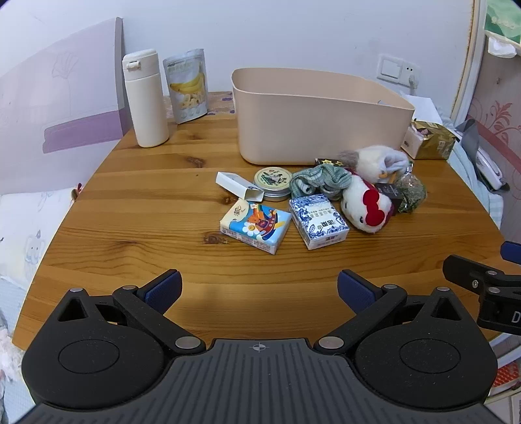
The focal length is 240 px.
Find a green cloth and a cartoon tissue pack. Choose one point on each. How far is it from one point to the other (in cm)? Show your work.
Green cloth: at (320, 184), depth: about 26.7 cm
Cartoon tissue pack: at (255, 227), depth: about 24.6 cm
Gap in the image plane: about 8.6 cm
Depth gap = 26.7 - 24.6 = 2.1 cm
Distance = sqrt(gap in the image plane^2 + depth gap^2) = sqrt(8.6^2 + 2.1^2) = 8.9 cm
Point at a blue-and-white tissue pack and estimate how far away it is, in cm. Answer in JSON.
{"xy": [318, 220], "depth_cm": 25.5}
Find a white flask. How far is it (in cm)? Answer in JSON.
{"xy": [146, 98], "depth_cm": 34.3}
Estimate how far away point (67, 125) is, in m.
0.56
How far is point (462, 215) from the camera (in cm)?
30.4
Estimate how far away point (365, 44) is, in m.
0.55
